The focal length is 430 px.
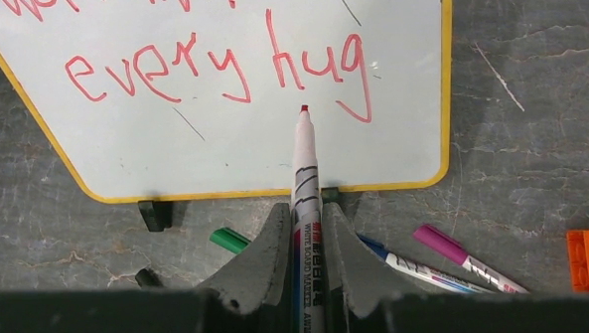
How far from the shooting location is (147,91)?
0.977ft

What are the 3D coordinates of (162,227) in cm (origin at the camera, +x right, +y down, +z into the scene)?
(-11.1, 5.1, 36.7)

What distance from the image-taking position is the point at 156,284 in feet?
1.224

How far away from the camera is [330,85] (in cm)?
27.3

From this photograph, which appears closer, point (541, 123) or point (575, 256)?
point (575, 256)

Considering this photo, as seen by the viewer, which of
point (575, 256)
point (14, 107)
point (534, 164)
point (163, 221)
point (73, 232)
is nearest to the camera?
point (575, 256)

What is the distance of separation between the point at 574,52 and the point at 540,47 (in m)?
0.025

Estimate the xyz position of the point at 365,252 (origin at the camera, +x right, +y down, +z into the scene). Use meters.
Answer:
(0.016, 0.019, 0.096)

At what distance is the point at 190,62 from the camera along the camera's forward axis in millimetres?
278

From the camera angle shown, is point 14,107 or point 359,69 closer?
point 359,69

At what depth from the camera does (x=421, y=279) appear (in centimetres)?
31.9

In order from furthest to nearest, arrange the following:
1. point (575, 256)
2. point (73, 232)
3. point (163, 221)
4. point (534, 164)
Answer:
1. point (73, 232)
2. point (163, 221)
3. point (534, 164)
4. point (575, 256)

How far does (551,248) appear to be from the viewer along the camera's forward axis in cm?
30.6

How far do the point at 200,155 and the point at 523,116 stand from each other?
25.1 centimetres

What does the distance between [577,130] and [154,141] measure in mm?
320

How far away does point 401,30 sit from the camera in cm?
24.3

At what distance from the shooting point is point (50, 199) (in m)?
0.416

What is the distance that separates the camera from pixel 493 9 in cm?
34.3

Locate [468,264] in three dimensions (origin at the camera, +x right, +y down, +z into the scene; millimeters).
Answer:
(128, 72, 309)

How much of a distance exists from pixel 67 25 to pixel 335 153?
19.3cm

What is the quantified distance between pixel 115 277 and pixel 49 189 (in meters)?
0.112

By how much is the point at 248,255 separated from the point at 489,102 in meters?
0.297
